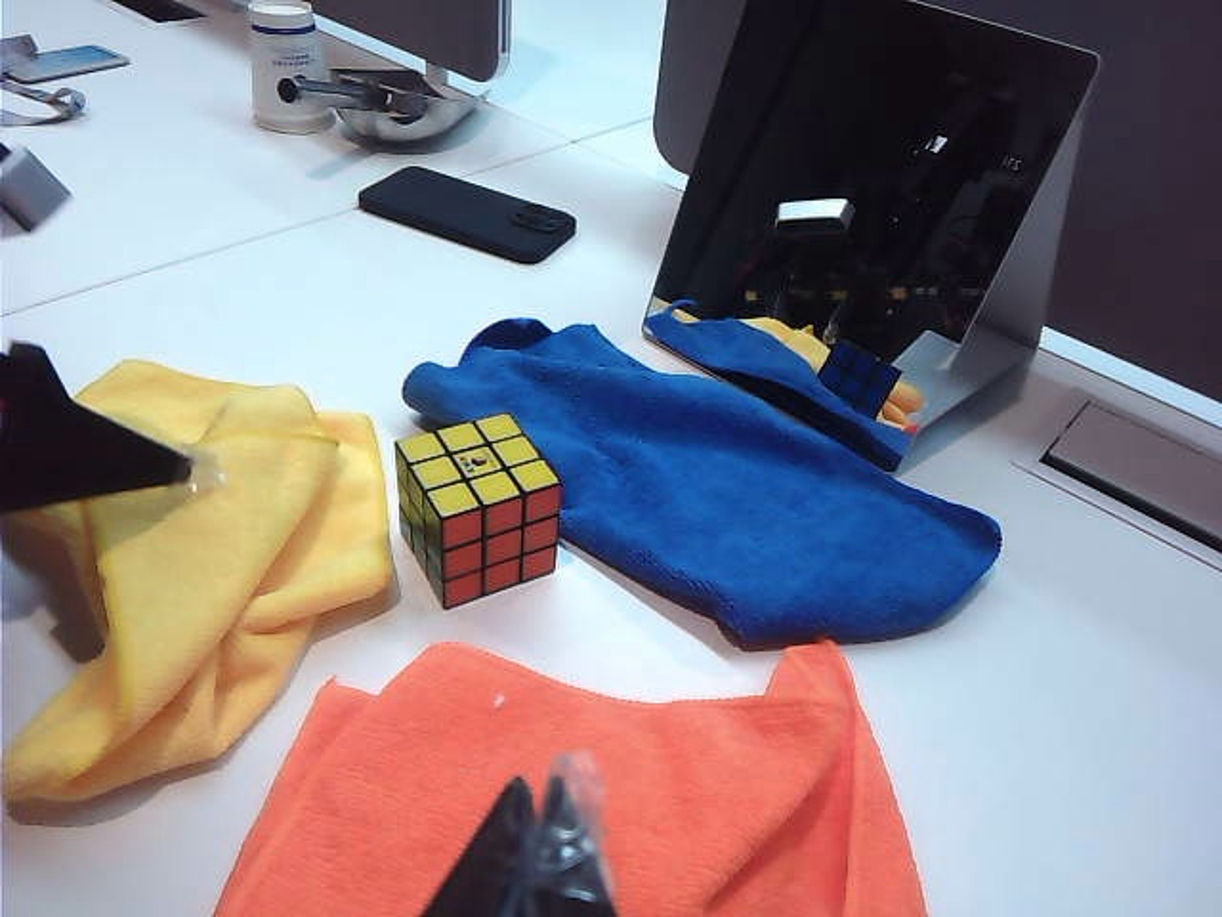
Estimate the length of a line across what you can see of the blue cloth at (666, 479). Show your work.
Real size ≈ 28.4 cm
Edge pixels: (450, 368), (938, 618)
Apparent size = √((938 − 450)² + (618 − 368)²) = 548 px
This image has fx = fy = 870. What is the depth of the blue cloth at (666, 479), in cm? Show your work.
Depth = focal length × real size ÷ apparent size = 870 × 28.4 ÷ 548 = 45.1 cm
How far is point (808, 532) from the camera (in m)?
0.445
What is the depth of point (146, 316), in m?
0.540
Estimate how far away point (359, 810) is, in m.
0.302
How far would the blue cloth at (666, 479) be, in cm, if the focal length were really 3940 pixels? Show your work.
Depth = focal length × real size ÷ apparent size = 3940 × 28.4 ÷ 548 = 204.2 cm
